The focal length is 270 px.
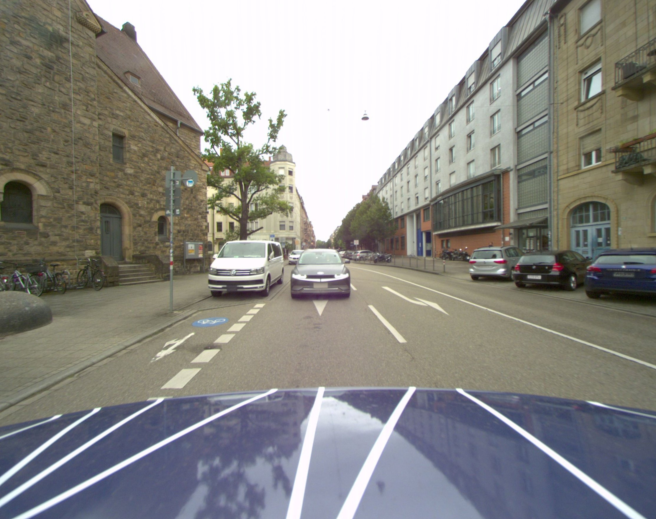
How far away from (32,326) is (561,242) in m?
22.8

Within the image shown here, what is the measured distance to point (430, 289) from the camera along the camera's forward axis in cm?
1146

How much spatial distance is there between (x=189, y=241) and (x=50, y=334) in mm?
11339

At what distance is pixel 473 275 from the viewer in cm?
1314

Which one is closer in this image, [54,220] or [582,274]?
[582,274]

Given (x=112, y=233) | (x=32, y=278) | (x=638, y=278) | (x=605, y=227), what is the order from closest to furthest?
(x=638, y=278), (x=32, y=278), (x=112, y=233), (x=605, y=227)

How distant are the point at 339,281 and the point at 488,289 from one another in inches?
280

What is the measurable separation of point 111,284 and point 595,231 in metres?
23.2

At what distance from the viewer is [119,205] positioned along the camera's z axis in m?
12.5

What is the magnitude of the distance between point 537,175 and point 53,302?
25.9 meters

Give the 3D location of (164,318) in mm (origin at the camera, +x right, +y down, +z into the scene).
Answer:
(-4058, 1451, 6589)

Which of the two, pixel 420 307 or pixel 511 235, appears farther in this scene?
pixel 511 235

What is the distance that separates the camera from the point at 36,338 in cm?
514

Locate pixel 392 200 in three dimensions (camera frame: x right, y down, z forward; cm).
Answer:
(1311, -1207, 5508)

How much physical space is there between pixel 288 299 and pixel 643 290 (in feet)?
31.4

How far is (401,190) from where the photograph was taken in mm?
47907

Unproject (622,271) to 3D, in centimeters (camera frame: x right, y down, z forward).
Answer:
(781, 30, 734)

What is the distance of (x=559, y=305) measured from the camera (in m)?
8.23

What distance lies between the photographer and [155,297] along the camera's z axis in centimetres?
919

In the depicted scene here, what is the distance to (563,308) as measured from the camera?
7859 mm

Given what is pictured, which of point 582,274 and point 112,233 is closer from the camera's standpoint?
point 582,274

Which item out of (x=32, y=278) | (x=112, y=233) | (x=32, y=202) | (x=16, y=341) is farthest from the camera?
(x=112, y=233)

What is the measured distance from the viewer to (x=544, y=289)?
428 inches
